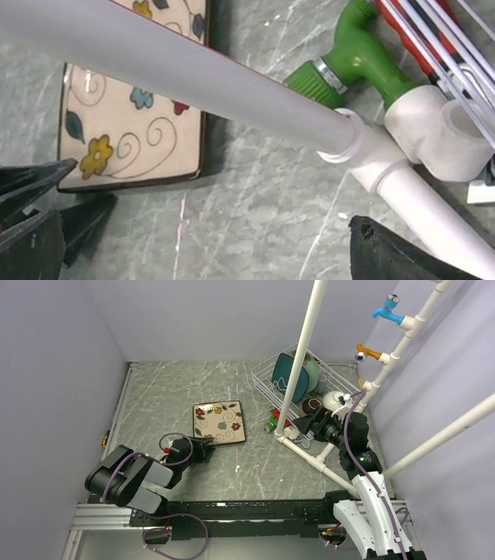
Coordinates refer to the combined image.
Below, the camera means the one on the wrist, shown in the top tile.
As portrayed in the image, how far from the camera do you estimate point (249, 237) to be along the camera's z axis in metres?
0.40

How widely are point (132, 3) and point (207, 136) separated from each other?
165 millimetres

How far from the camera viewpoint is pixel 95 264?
51.1 cm

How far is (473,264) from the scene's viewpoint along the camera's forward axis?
27.5cm

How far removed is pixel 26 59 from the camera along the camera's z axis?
0.68m

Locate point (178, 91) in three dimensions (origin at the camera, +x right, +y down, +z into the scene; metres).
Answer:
(-0.027, -0.019, 0.201)

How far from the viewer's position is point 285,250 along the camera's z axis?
1.243ft

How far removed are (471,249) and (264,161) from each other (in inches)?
6.71

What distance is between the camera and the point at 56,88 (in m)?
0.61

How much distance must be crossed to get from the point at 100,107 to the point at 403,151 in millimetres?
331

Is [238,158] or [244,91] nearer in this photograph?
[244,91]

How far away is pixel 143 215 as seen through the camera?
480 mm

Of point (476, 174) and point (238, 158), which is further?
point (238, 158)

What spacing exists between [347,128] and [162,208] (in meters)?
0.23

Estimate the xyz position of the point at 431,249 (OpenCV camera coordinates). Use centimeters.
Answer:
(10.3, 6.1, 29.4)

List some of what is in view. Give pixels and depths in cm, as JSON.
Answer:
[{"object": "pipe", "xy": [66, 29], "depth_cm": 15.7}, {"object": "flower plate", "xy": [138, 137], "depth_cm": 49.2}, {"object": "green tap", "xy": [355, 52], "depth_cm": 34.5}]

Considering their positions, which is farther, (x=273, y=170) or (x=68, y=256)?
(x=68, y=256)

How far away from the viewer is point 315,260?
363 mm
